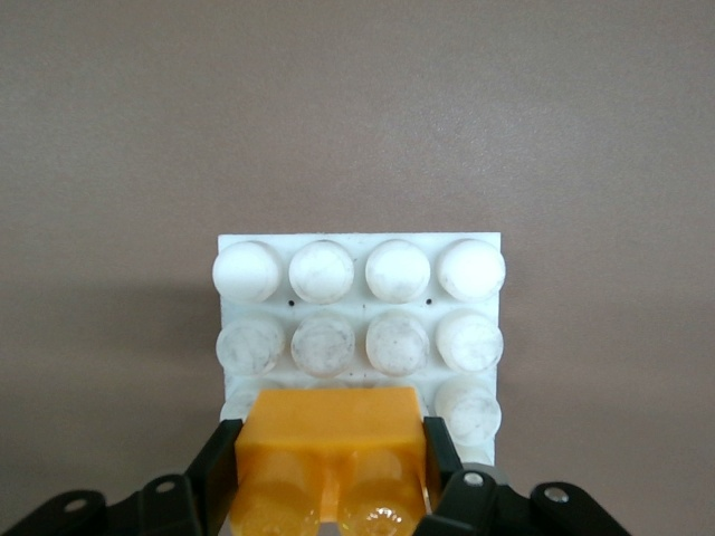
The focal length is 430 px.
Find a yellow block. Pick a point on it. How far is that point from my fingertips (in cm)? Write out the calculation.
Where the fingertips would meet: pixel (333, 436), depth ≈ 16.4 cm
Yellow block: pixel (326, 455), depth ≈ 13.7 cm
Ahead = object depth − fingertip depth = 13.7 − 16.4 = -2.7 cm
Right of the fingertips ≈ 0.0 cm
Down from the fingertips ≈ -0.5 cm
Total distance = √(ahead² + right² + down²) = √((-2.7)² + 0.0² + (-0.5)²) = 2.7 cm
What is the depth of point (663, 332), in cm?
20.3
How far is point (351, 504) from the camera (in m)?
0.123
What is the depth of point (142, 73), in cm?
18.9
